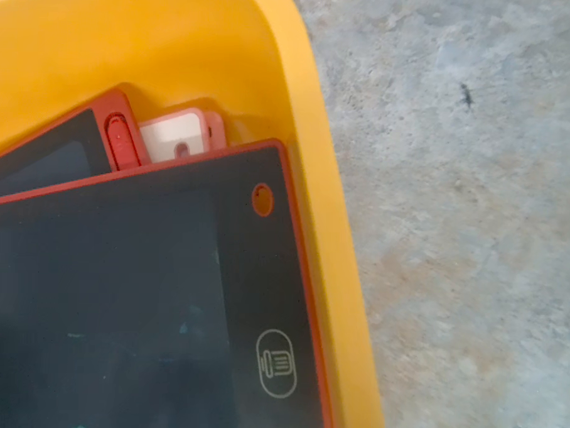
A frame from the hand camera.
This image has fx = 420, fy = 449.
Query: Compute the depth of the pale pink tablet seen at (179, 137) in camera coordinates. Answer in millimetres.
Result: Approximately 167 mm.
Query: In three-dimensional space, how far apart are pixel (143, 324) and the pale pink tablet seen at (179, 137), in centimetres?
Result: Roughly 7.2 cm in a straight line.
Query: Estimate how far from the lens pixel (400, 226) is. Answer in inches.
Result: That's 6.6 in.
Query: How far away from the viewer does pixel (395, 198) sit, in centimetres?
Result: That's 17.0 cm.
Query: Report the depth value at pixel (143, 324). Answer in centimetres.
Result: Maybe 13.3 cm.
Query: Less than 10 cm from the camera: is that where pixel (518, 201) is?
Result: no
